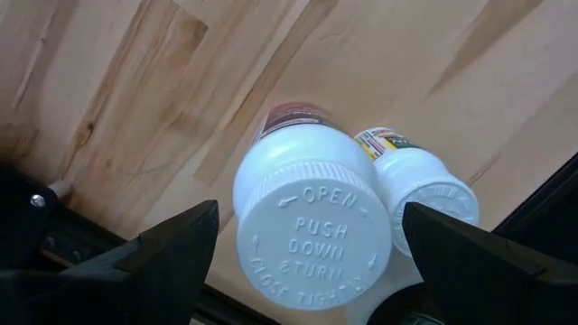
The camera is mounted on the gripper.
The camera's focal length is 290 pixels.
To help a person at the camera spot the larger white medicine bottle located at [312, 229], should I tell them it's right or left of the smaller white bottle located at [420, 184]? Left.
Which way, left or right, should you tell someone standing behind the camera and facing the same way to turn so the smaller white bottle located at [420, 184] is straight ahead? Right.
